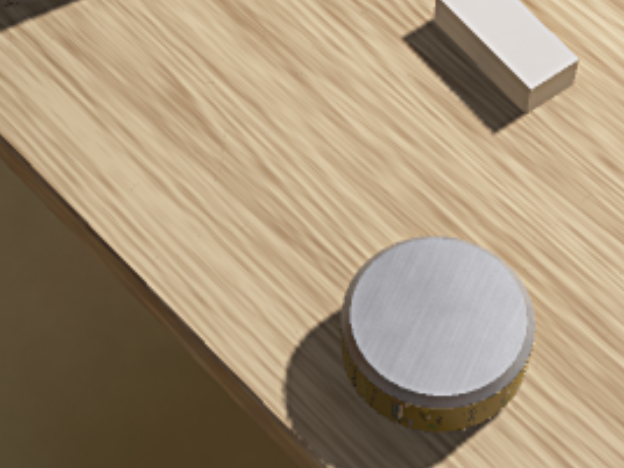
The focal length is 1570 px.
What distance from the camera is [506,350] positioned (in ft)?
2.27

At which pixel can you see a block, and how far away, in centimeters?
(506, 40), 78.9 centimeters

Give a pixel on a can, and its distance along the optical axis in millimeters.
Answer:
(436, 334), 695 millimeters

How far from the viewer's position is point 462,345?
692 millimetres

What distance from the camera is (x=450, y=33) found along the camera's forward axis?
0.81m

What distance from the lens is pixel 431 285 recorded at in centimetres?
70.7

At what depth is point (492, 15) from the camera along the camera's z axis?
79.7 centimetres
